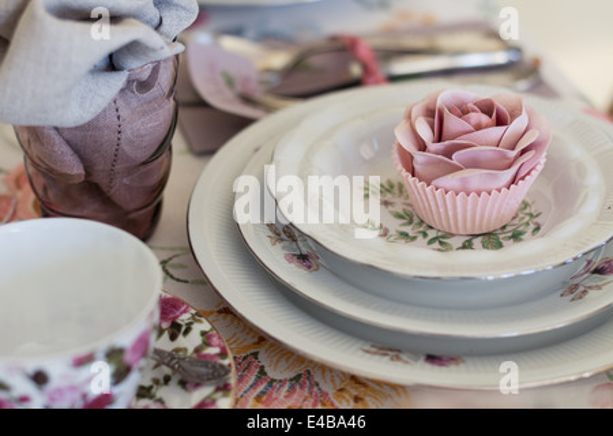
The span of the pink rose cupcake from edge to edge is 7.3 centimetres.
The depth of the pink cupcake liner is 54.4 centimetres.
